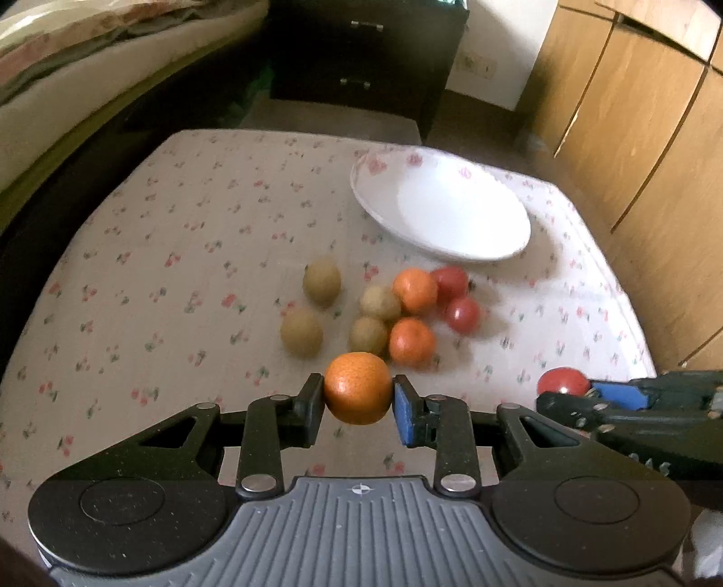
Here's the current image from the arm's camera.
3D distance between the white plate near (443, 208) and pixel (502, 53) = 130 cm
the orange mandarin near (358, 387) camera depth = 14 cm
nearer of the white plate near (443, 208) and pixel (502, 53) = the white plate near (443, 208)
